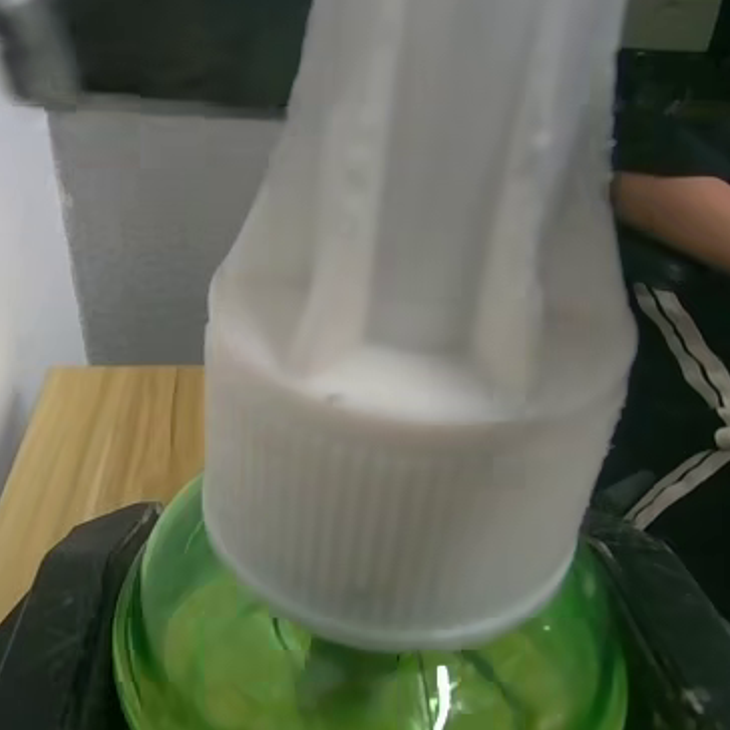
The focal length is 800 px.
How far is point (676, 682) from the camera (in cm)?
6.1
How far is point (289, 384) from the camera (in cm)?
5.4
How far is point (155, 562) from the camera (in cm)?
6.7
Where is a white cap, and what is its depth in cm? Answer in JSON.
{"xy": [422, 331], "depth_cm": 5.4}
